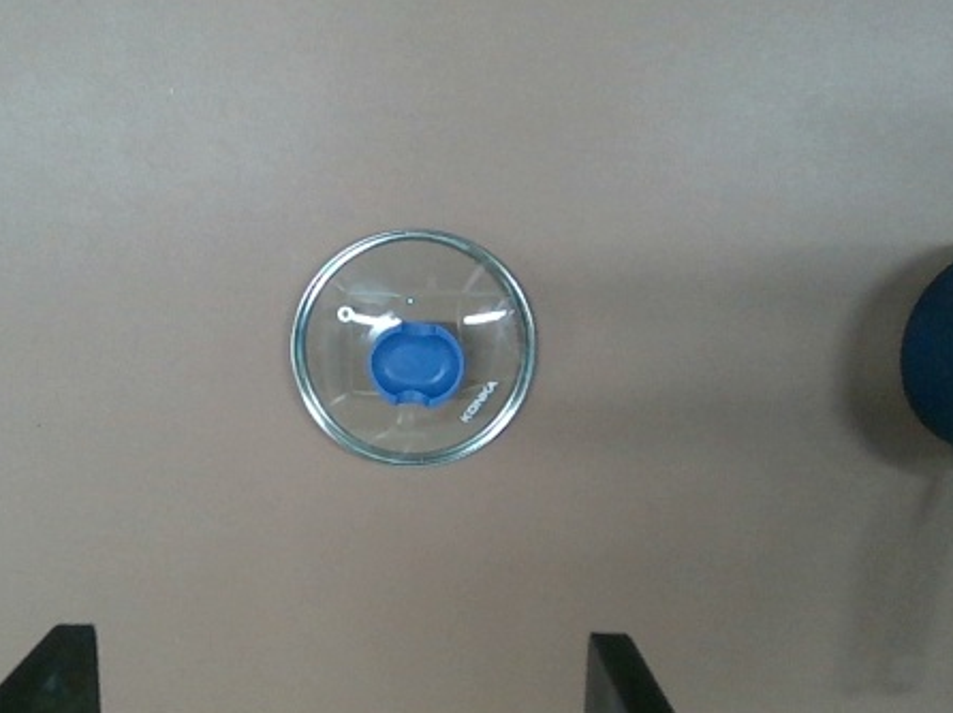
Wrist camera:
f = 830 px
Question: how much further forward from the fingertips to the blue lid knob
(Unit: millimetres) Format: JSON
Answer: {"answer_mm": 371}

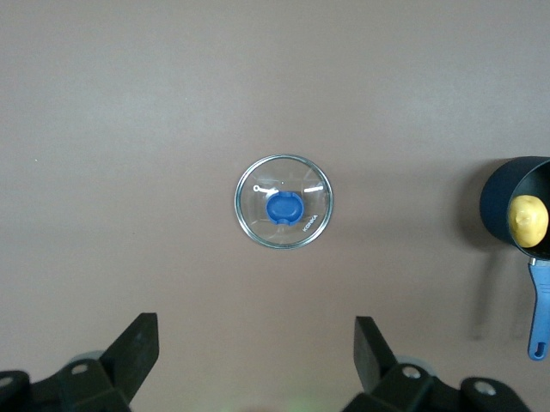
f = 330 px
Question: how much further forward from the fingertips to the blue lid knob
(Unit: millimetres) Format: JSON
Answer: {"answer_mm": 366}

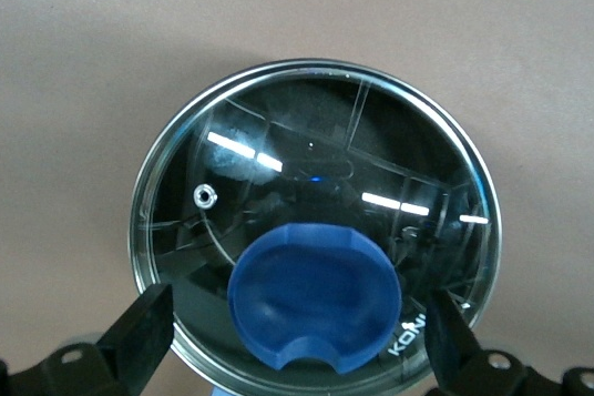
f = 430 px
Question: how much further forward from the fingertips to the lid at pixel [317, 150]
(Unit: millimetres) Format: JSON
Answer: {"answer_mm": 46}

